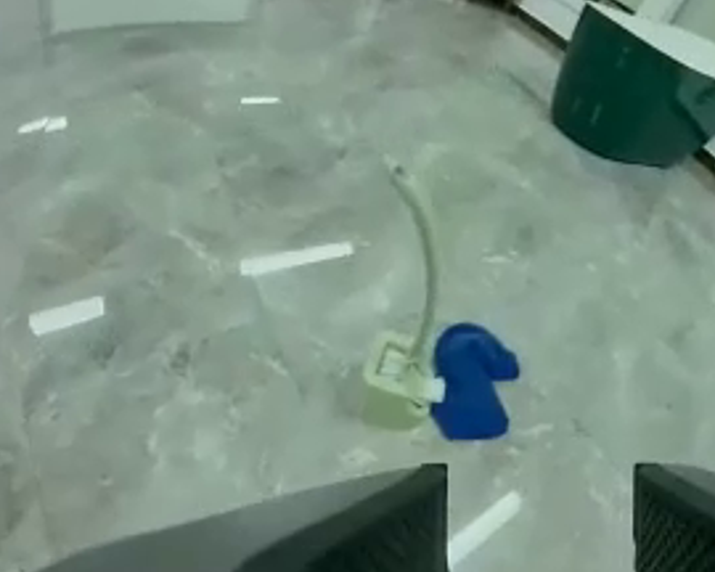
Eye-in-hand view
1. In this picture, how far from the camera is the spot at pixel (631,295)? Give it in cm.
About 87.5 cm from the camera.
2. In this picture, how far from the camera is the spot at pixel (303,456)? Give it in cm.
About 57.5 cm from the camera.
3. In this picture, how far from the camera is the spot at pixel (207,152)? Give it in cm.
About 96.1 cm from the camera.
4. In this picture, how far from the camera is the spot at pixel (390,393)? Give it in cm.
About 54.7 cm from the camera.
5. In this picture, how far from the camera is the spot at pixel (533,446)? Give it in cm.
About 59.7 cm from the camera.
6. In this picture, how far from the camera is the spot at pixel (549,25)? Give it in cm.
About 271.4 cm from the camera.
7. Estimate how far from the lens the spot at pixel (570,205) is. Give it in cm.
The camera is 110.1 cm from the spot at pixel (570,205).
